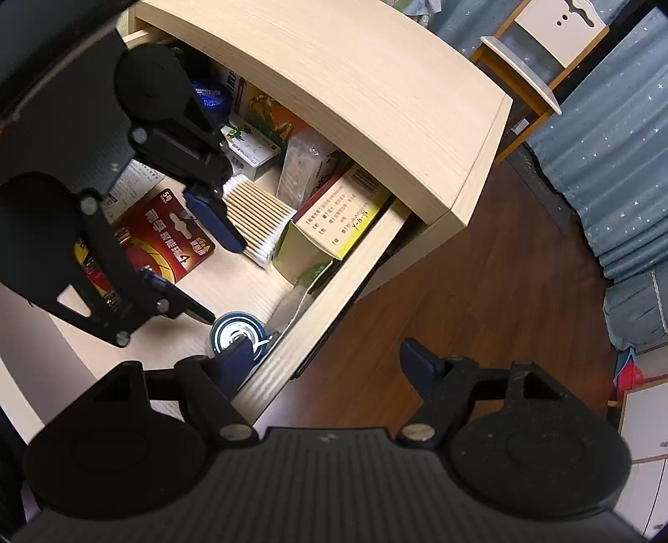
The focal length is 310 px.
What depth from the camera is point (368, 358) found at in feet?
2.07

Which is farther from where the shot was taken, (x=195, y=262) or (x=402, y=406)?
(x=402, y=406)

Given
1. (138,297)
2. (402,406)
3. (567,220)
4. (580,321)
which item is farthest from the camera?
(567,220)

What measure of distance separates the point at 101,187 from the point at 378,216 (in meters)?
0.19

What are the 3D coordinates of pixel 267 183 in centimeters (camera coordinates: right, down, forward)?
(-6.1, -7.1, 29.2)

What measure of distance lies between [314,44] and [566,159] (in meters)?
1.56

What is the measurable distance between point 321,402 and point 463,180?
51.2cm

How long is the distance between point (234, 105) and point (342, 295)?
8.84 inches

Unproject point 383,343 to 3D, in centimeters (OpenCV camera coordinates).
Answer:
(11.9, 19.4, 65.4)

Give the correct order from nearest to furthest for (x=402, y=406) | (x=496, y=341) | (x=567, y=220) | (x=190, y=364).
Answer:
(x=190, y=364)
(x=402, y=406)
(x=496, y=341)
(x=567, y=220)

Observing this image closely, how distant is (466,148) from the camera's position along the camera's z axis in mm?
215

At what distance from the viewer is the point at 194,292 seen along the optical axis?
0.23 meters

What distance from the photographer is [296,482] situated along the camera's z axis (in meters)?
0.04

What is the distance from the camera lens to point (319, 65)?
19.7 cm

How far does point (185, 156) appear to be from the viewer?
5.57 inches

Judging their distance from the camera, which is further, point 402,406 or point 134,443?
point 402,406

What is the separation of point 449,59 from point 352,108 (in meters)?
0.21

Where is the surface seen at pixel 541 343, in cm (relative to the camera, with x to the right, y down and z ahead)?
(73.5, 30.5, 84.8)

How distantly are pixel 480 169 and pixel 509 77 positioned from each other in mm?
994

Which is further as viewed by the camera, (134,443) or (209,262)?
(209,262)

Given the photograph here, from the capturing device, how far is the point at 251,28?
0.20 meters

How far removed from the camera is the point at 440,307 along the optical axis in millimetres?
742

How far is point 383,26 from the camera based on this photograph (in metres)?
0.27
